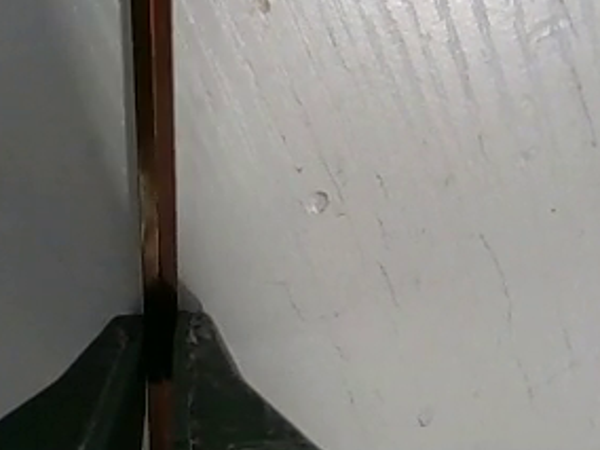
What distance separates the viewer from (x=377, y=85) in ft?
0.42

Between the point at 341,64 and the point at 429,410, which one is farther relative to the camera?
the point at 429,410

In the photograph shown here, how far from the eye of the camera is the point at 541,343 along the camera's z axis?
6.19 inches

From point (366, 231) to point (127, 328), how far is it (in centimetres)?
4.2

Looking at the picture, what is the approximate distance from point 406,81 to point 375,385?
0.192ft

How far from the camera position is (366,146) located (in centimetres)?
13.3

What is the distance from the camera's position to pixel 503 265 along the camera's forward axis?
148 mm

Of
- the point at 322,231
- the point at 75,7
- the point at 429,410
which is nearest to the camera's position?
the point at 75,7

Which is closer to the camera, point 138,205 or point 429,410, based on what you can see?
point 138,205

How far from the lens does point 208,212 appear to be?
0.13m

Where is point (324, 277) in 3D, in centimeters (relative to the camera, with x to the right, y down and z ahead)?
(0.4, 0.9, 14.4)

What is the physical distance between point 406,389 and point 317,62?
6.6cm

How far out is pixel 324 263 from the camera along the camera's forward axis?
0.14 m

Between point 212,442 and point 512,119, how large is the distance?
0.249ft

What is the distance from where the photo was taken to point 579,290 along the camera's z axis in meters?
0.15

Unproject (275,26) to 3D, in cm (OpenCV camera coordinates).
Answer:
(-0.4, -2.9, 12.2)

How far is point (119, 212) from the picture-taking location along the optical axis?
0.13m

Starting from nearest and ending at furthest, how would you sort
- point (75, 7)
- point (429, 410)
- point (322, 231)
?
point (75, 7) → point (322, 231) → point (429, 410)

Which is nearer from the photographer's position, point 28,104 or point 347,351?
point 28,104

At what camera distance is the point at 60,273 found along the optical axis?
0.14m

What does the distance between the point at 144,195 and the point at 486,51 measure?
5.7 cm

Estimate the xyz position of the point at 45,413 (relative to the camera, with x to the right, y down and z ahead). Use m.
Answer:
(-0.029, 0.021, 0.091)

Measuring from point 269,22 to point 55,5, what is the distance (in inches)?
1.21
